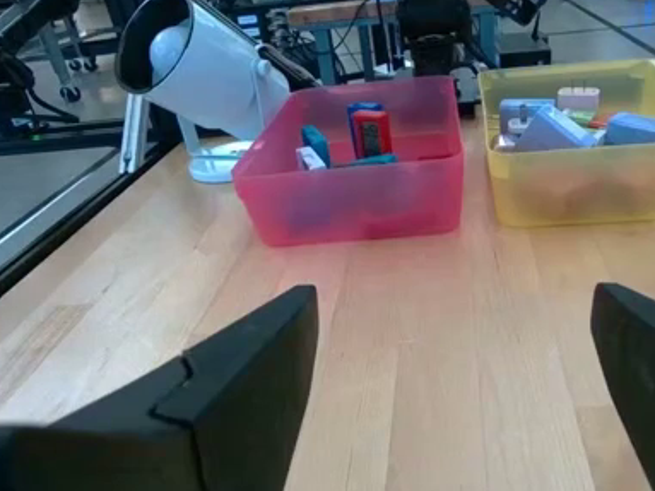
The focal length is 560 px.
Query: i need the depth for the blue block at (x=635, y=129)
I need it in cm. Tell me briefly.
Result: Depth: 48.4 cm.
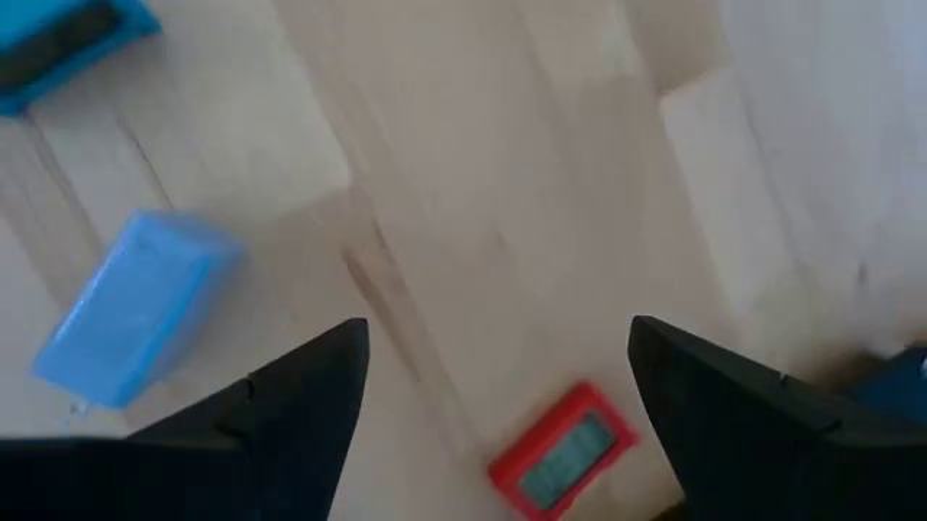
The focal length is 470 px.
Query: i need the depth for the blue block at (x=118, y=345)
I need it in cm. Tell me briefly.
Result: Depth: 13.7 cm.
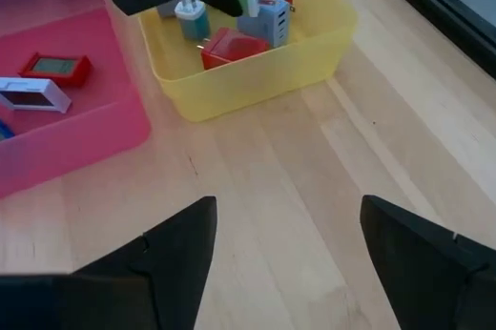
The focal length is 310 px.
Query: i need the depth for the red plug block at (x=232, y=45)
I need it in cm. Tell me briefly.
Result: Depth: 31.7 cm.
